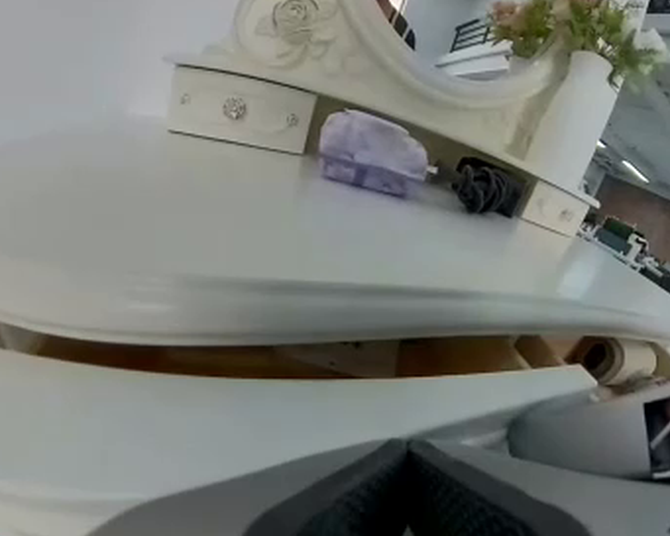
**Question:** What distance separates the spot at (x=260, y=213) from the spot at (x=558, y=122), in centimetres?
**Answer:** Just about 52.5 centimetres.

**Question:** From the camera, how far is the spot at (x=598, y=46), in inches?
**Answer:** 11.9 inches.

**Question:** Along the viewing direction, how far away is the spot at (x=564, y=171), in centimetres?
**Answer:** 41.5 centimetres or so.

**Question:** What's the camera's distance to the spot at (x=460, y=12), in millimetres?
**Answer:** Maybe 3626 millimetres.

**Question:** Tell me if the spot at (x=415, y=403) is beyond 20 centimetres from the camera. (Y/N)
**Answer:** N

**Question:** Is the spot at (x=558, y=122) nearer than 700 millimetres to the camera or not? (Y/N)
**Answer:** Y

